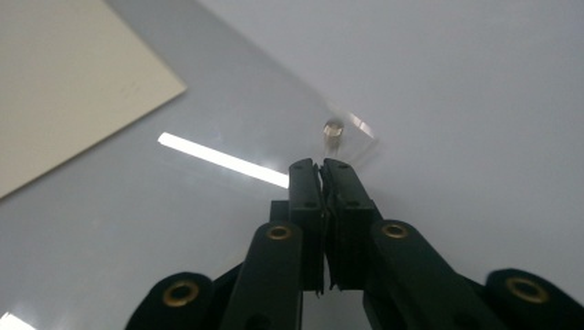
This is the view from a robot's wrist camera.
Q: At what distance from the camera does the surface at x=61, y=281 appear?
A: 12 cm.
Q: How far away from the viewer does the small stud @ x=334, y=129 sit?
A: 14 cm.
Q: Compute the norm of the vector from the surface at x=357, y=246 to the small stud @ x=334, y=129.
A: 7 cm.
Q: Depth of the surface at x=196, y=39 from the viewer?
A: 19 cm.
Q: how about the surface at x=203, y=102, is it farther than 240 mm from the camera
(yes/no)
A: No.
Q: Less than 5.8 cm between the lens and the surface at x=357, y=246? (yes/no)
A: No.
